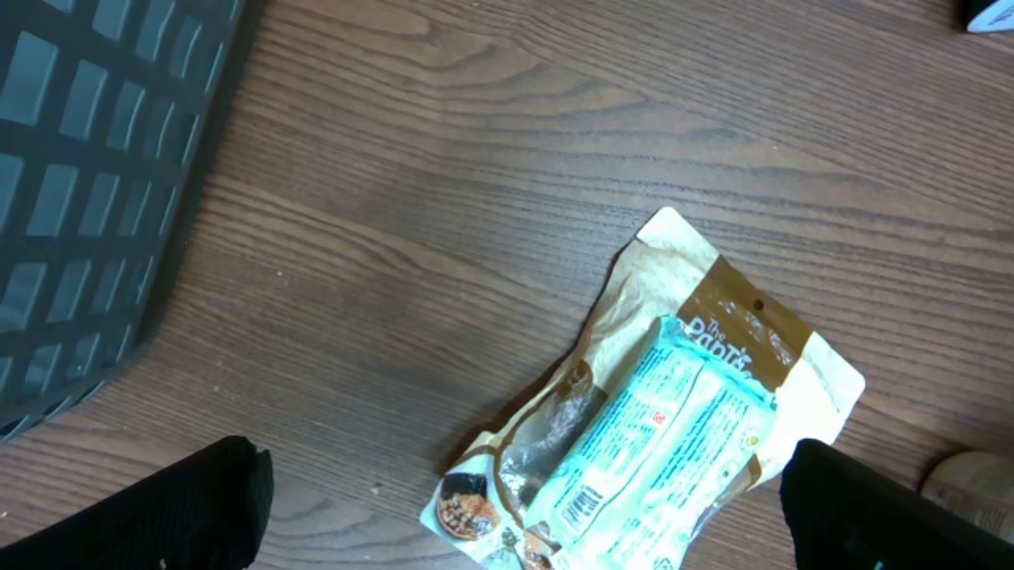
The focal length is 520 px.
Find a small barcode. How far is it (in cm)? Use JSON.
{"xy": [582, 507], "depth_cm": 25.6}
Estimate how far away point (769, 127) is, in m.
0.297
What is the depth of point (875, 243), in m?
0.301
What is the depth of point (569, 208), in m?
0.298
